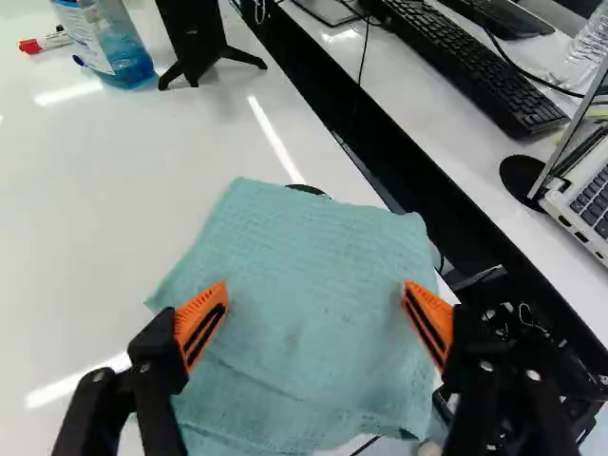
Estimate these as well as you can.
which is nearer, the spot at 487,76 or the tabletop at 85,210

the tabletop at 85,210

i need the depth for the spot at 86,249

0.206 m

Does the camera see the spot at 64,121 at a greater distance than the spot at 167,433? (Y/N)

Y

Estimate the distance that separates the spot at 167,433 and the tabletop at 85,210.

0.245 m

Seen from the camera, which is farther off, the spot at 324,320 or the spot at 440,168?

the spot at 440,168

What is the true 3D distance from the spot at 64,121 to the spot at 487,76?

0.572 m

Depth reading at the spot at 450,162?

0.281 m

